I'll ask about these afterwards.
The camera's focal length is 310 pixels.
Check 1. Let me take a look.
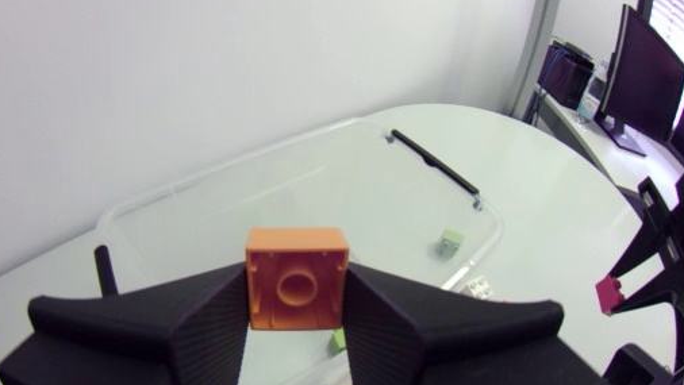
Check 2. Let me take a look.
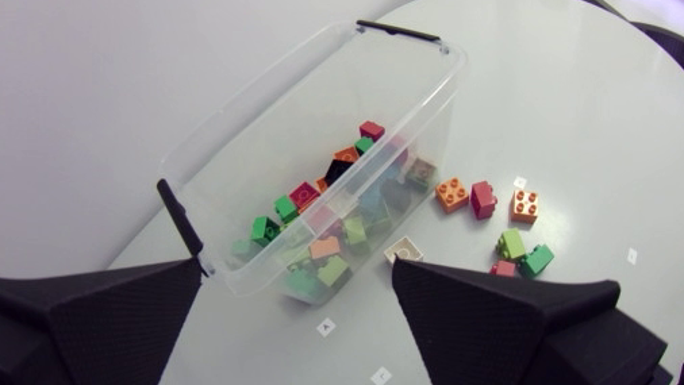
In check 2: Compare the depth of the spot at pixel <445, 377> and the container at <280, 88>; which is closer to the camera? the spot at pixel <445, 377>
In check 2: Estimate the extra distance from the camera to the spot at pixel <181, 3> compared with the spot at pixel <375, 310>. about 2.1 in
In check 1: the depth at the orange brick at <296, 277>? about 3.7 in
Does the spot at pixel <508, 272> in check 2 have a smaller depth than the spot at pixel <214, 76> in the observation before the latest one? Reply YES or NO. YES
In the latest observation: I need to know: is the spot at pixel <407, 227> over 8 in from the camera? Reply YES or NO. YES
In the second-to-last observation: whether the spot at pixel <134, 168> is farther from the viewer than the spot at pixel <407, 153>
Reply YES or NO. YES
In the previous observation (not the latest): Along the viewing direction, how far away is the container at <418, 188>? about 11.5 in
